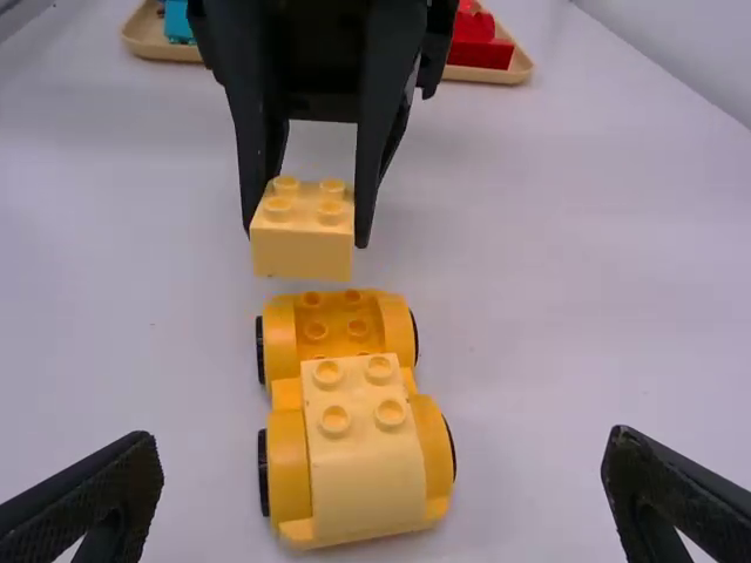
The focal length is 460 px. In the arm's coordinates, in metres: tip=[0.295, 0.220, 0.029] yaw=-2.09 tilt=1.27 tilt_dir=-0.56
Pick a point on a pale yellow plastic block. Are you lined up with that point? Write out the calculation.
Pale yellow plastic block: at (365, 468)
Where the gripper would land if lowered straight down: (361, 525)
Error right in the image ≈ 0.000 m
Error up in the image ≈ 0.012 m
Image right, in the arm's axes = (cos(yaw), sin(yaw)) = (cos(-2.09), sin(-2.09)) = (-0.496, -0.868)
Image up, in the arm's axes = (-sin(yaw), cos(yaw)) = (0.868, -0.496)
Move = error right * image right + error up * image up = 0.000 * (-0.496, -0.868) + 0.012 * (0.868, -0.496) = (0.010, -0.006) m
Target = tip + move = (0.295, 0.220) + (0.010, -0.006) = (0.305, 0.214) m
Length of the move = sqrt(0.010^2 + (-0.006)^2) = 0.012 m
Lined up (within 0.02 m)? 0.012 < 0.02, so yes
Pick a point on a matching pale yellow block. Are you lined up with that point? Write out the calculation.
Matching pale yellow block: at (302, 244)
Where the gripper would land if lowered straight down: (361, 525)
Error right in the image ≈ -0.023 m
Error up in the image ≈ 0.067 m
Image right, in the arm's axes = (cos(yaw), sin(yaw)) = (cos(-2.09), sin(-2.09)) = (-0.496, -0.868)
Image up, in the arm's axes = (-sin(yaw), cos(yaw)) = (0.868, -0.496)
Move = error right * image right + error up * image up = -0.023 * (-0.496, -0.868) + 0.067 * (0.868, -0.496) = (0.070, -0.013) m
Target = tip + move = (0.295, 0.220) + (0.070, -0.013) = (0.365, 0.207) m
Length of the move = sqrt(0.070^2 + (-0.013)^2) = 0.071 m
Lined up (within 0.02 m)? 0.071 >= 0.02, so no
